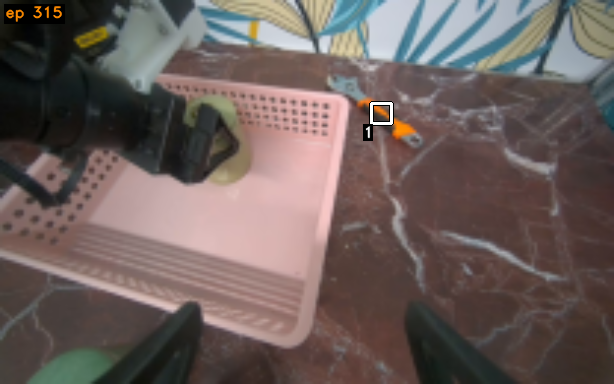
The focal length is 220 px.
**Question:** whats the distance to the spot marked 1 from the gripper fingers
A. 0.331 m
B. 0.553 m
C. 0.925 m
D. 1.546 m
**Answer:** A. 0.331 m

